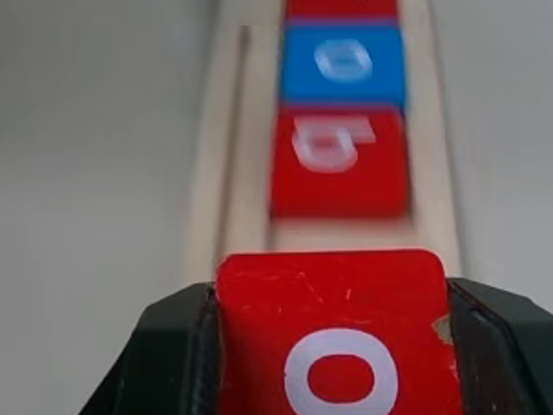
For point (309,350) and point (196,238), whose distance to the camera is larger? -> Point (196,238)
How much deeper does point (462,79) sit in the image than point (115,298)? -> 3.8 centimeters
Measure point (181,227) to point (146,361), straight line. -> 9.6 centimeters
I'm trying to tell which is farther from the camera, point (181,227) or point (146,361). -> Point (181,227)
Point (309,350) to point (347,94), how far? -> 10.5 centimeters
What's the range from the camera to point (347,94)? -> 18.5 centimeters
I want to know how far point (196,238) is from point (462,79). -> 8.7 centimeters
